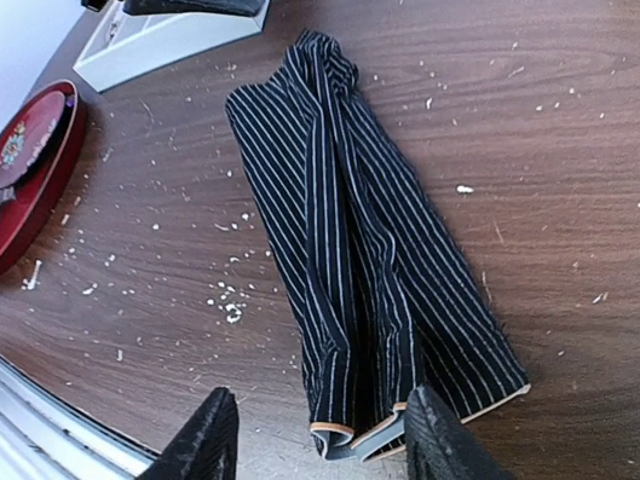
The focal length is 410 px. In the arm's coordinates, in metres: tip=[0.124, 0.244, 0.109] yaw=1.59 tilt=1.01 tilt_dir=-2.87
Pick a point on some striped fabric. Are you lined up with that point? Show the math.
Striped fabric: pixel (334, 255)
Where the gripper would land if lowered straight down: (403, 407)
Error right in the picture ~ -0.021 m
Error up in the picture ~ 0.073 m
Picture right, in the arm's axes = (cos(yaw), sin(yaw)) = (cos(1.59), sin(1.59)) = (-0.019, 1.000)
Picture up, in the arm's axes = (-sin(yaw), cos(yaw)) = (-1.000, -0.019)
Move = error right * picture right + error up * picture up = -0.021 * (-0.019, 1.000) + 0.073 * (-1.000, -0.019) = (-0.073, -0.022) m
New position = tip + move = (0.124, 0.244) + (-0.073, -0.022) = (0.051, 0.222) m
Distance to move = sqrt((-0.073)**2 + (-0.022)**2) = 0.076 m
Lined up (within 0.02 m)? 0.076 >= 0.02, so no
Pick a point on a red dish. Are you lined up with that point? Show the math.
Red dish: pixel (22, 231)
Where the gripper would land if lowered straight down: (403, 407)
Error right in the picture ~ -0.363 m
Error up in the picture ~ 0.151 m
Picture right, in the arm's axes = (cos(yaw), sin(yaw)) = (cos(1.59), sin(1.59)) = (-0.019, 1.000)
Picture up, in the arm's axes = (-sin(yaw), cos(yaw)) = (-1.000, -0.019)
Move = error right * picture right + error up * picture up = -0.363 * (-0.019, 1.000) + 0.151 * (-1.000, -0.019) = (-0.144, -0.366) m
New position = tip + move = (0.124, 0.244) + (-0.144, -0.366) = (-0.020, -0.122) m
Distance to move = sqrt((-0.144)**2 + (-0.366)**2) = 0.393 m
Lined up (within 0.02 m)? 0.393 >= 0.02, so no
